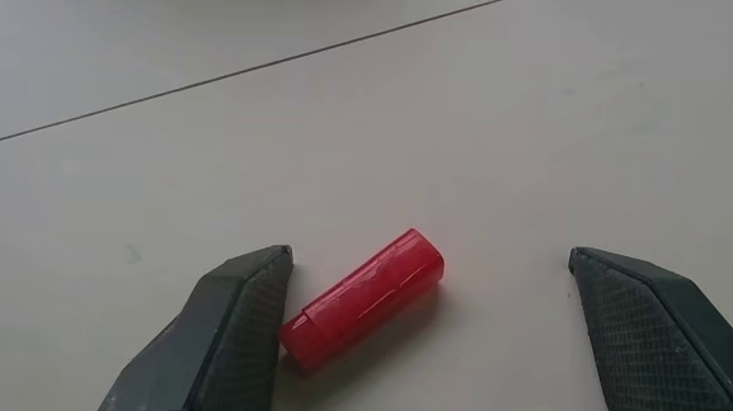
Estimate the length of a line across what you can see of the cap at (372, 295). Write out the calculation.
Physical size ≈ 3.3 cm
Edges: (290, 356), (436, 248)
Size in pixels = √((436 - 290)² + (356 - 248)²) = 182 px
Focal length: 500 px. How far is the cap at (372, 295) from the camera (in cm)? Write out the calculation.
Depth = focal length · physical size / size in pixels = 500 · 3.3 / 182 = 9.1 cm
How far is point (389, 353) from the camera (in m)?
0.095
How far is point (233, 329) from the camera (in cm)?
6.9
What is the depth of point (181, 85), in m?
0.132
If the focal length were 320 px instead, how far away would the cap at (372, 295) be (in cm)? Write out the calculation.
Depth = focal length · physical size / size in pixels = 320 · 3.3 / 182 = 5.8 cm
